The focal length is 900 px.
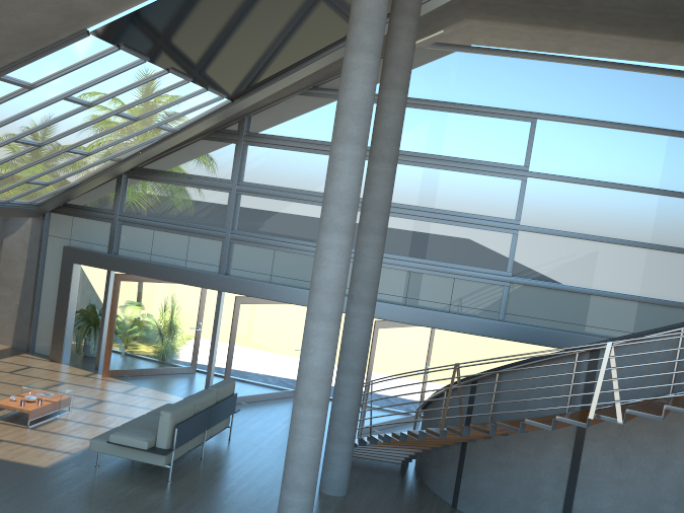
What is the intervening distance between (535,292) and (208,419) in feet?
20.0

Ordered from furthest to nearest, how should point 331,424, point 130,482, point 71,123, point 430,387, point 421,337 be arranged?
point 430,387
point 421,337
point 71,123
point 331,424
point 130,482

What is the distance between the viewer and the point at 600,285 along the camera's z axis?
15.2m

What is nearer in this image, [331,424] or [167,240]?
[331,424]

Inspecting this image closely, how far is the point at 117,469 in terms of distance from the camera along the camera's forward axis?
37.3ft

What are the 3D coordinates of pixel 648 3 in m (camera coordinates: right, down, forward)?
(4.20, -3.48, 12.76)

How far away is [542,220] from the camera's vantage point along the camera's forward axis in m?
15.2

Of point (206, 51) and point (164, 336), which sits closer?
point (206, 51)

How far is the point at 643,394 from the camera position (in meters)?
10.2

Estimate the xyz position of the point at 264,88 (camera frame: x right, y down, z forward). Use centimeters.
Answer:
(-123, -267, 1439)

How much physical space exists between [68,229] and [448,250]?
7507mm

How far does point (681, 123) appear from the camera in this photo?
1505 cm

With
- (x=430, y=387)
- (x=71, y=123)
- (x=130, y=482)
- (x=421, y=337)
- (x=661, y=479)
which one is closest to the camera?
(x=661, y=479)

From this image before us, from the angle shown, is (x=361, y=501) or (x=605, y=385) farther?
(x=361, y=501)

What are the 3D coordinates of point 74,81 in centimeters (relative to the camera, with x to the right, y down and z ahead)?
(-333, -218, 1109)

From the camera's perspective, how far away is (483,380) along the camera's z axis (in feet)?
38.7

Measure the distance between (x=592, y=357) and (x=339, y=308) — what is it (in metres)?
3.21

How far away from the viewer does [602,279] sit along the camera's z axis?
15.2 metres

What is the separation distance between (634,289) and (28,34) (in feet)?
34.1

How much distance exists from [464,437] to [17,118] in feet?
22.9

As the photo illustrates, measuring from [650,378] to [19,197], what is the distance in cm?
1100

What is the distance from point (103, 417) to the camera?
1379 centimetres

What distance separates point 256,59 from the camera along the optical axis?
12936 mm
